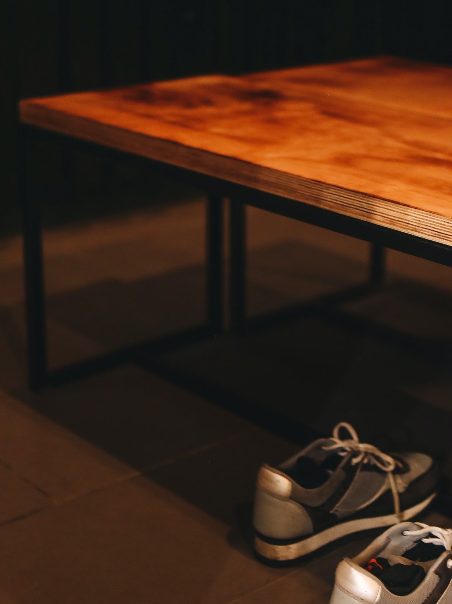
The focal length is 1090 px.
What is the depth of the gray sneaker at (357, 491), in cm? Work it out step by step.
Edge pixels: (252, 521), (433, 458)
Physical size across the view ~ 28.4 cm
Size in the image = sqrt((433 - 252)**2 + (521 - 458)**2) = 192 px
Distance = focal length * physical size / size in the image = 1090 * 28.4 / 192 = 161.2 cm
